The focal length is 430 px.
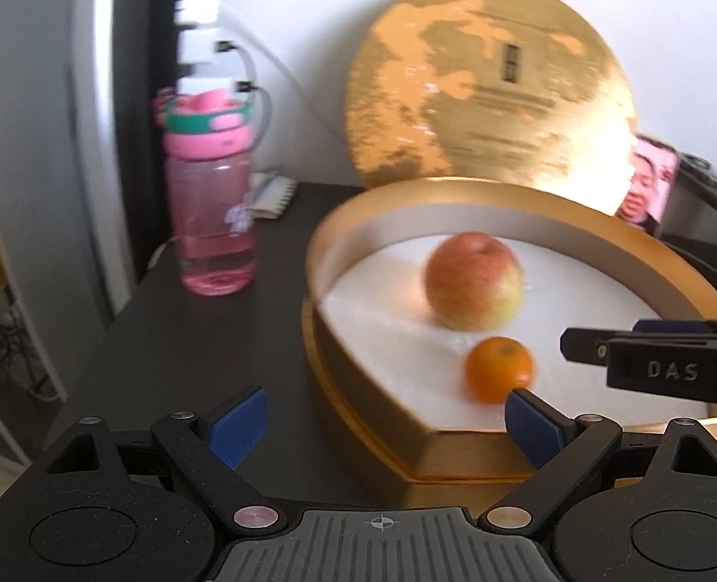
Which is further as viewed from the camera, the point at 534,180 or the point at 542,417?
the point at 534,180

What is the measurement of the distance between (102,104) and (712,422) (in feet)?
1.820

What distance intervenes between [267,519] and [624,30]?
66.7cm

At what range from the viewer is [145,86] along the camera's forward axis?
410mm

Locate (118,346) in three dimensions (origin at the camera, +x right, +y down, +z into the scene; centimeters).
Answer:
(-19.7, 4.4, 30.9)

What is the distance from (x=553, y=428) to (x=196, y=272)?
324 millimetres

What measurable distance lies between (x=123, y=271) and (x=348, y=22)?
41.1cm

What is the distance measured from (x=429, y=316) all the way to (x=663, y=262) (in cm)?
25.5

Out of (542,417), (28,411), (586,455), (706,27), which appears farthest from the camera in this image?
(28,411)

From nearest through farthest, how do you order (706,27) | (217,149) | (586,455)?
(586,455)
(217,149)
(706,27)

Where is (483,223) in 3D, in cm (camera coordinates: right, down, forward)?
(13.5, -7.4, 45.0)

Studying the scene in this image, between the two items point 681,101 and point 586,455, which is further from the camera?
point 681,101

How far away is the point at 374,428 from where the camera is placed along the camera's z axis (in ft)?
0.676

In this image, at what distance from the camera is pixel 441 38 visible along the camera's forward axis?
414 millimetres

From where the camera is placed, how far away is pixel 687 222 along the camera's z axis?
58.6cm

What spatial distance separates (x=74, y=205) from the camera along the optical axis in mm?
391

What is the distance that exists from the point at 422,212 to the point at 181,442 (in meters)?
0.376

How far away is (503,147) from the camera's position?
1.458ft

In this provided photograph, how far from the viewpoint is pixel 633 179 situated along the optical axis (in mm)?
535

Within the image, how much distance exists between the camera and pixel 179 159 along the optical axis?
0.300 meters

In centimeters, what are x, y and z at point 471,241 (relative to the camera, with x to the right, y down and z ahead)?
(8.4, -3.8, 31.3)

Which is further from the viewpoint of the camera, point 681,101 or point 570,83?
point 681,101

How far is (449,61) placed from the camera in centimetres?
42.1
